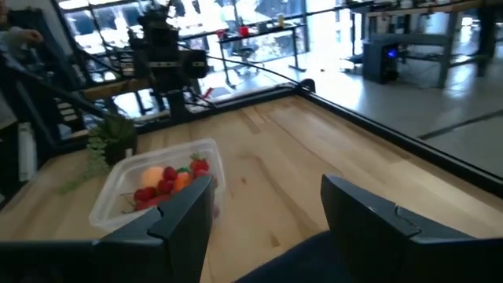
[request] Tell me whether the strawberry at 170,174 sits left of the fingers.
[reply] Yes.
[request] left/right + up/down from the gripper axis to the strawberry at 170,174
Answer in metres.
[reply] Left: 0.139 m / down: 0.139 m.
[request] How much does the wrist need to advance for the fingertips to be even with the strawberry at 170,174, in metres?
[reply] 0.268 m.
